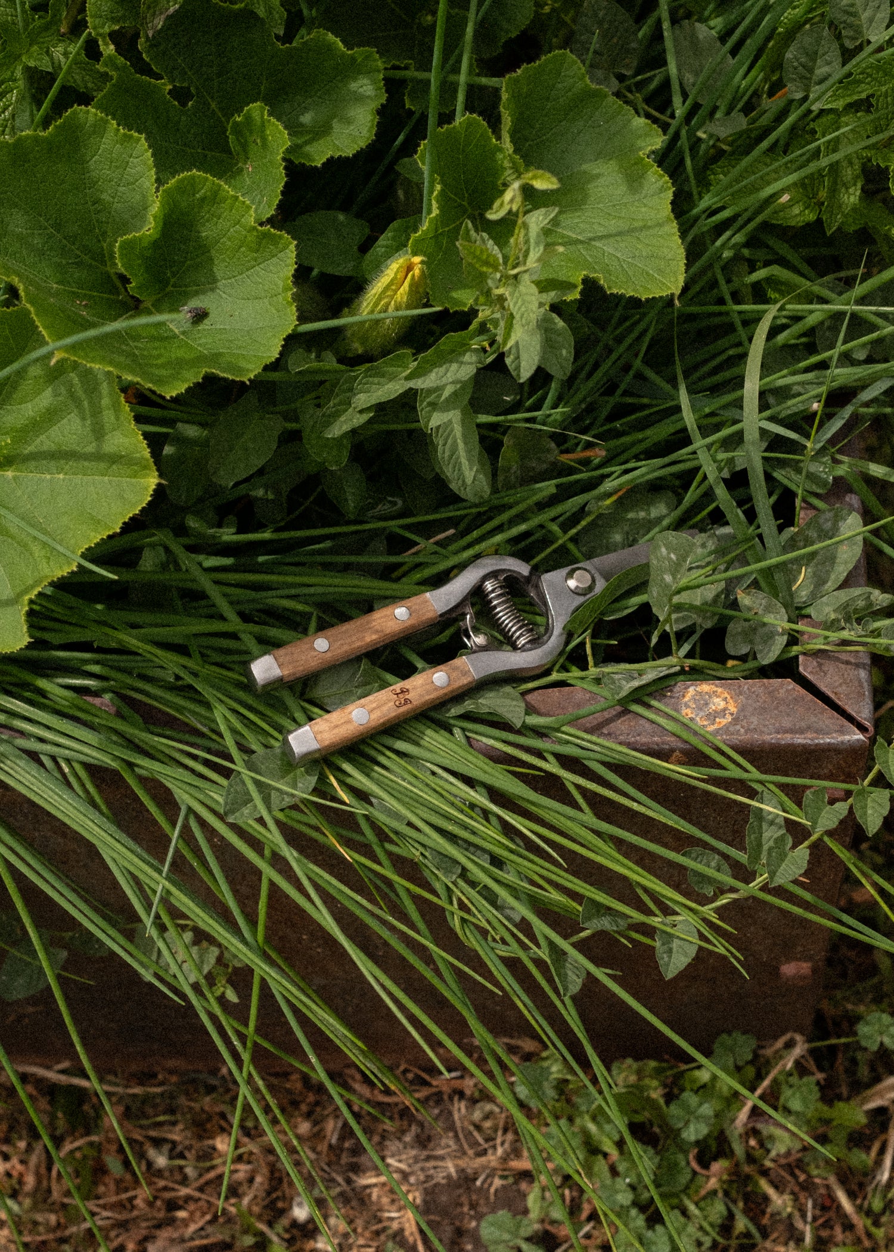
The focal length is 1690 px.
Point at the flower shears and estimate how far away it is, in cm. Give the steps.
Position in the image: (458, 675)
Edge pixels: (255, 690), (646, 558)
Span in the image = √((646 - 255)² + (690 - 558)²) = 413 px
True span ≈ 17.8 cm
Distance from the camera = focal length · true span / span in the image = 1690 · 17.8 / 413 = 72.8 cm
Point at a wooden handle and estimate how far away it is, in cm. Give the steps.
Position in the image: (381, 711)
Edge pixels: (288, 749), (471, 671)
Span in the image = √((471 - 288)² + (749 - 671)²) = 199 px
True span ≈ 8.2 cm
Distance from the camera = focal length · true span / span in the image = 1690 · 8.2 / 199 = 69.6 cm
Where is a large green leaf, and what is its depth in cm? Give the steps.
Position in the image: (585, 198)
Edge pixels: (432, 155), (670, 213)
Span in the image = √((670 - 432)² + (213 - 155)²) = 245 px
True span ≈ 10.1 cm
Distance from the camera = focal length · true span / span in the image = 1690 · 10.1 / 245 = 69.7 cm
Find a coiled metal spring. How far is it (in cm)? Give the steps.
Position in the image: (507, 614)
Edge pixels: (486, 580), (528, 646)
Span in the image = √((528 - 486)² + (646 - 580)²) = 78 px
True span ≈ 3.5 cm
Distance from the camera = focal length · true span / span in the image = 1690 · 3.5 / 78 = 75.8 cm
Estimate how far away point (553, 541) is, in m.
0.787
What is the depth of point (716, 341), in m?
0.797
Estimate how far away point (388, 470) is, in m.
0.786
